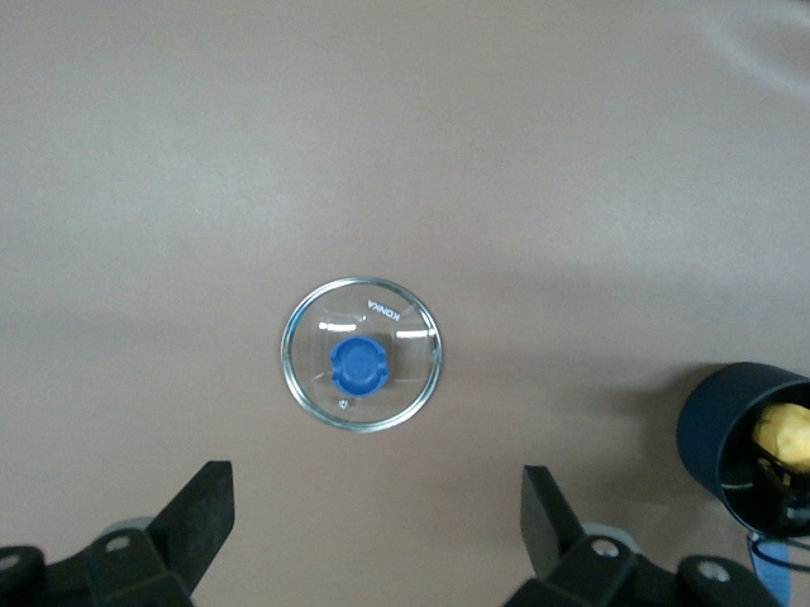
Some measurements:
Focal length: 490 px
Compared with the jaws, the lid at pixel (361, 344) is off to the left.
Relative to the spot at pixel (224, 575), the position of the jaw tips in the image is higher.
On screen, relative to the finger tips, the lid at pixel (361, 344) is higher.
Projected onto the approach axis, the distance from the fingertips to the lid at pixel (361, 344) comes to 13 inches.
